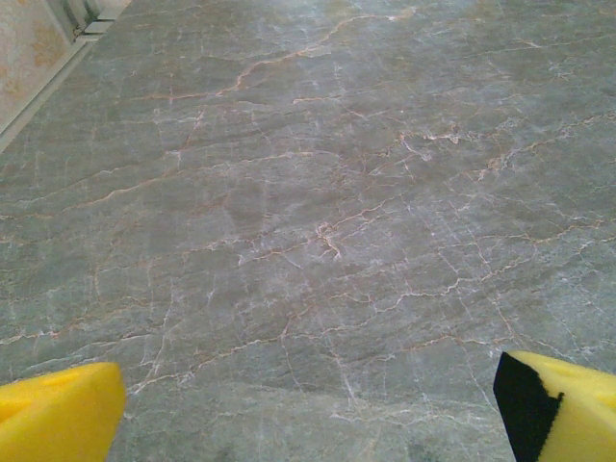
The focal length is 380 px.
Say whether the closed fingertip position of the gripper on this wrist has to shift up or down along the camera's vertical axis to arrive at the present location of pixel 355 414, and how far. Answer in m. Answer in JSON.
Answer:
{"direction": "down", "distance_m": 0.035}

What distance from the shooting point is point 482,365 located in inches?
5.98

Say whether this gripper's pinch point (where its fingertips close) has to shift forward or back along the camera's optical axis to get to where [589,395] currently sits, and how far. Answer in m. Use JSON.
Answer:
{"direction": "back", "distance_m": 0.026}

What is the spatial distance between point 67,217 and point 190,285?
0.093 meters

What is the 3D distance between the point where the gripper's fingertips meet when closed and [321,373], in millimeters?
65

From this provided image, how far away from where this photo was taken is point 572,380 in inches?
2.88

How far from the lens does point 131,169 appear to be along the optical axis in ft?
0.774

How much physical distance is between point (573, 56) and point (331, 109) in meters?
0.190

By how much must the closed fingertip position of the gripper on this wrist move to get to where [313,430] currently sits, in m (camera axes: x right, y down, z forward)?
(0.003, 0.040, 0.048)

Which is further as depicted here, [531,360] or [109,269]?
[109,269]

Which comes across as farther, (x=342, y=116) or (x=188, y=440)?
(x=342, y=116)

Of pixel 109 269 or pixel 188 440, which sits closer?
pixel 188 440

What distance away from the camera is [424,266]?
0.595 ft

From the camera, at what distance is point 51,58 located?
1.315ft

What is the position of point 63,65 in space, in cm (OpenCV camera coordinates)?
(-22.5, -15.5, 35.0)

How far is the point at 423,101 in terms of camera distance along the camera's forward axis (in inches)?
10.20

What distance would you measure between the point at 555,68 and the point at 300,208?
0.733 feet

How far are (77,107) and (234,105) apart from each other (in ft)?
0.397

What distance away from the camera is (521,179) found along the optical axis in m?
0.210

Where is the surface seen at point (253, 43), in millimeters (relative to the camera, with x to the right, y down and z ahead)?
(-43, -161, 322)

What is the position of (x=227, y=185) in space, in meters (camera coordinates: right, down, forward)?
(-0.044, -0.027, 0.222)

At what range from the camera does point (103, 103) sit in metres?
0.283

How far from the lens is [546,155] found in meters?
0.221

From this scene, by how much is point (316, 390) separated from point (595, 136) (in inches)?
8.84

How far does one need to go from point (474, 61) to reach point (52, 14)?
16.78 inches

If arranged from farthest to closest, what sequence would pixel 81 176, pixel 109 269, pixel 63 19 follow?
pixel 63 19 > pixel 81 176 > pixel 109 269

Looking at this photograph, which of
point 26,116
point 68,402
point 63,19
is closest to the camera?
point 68,402
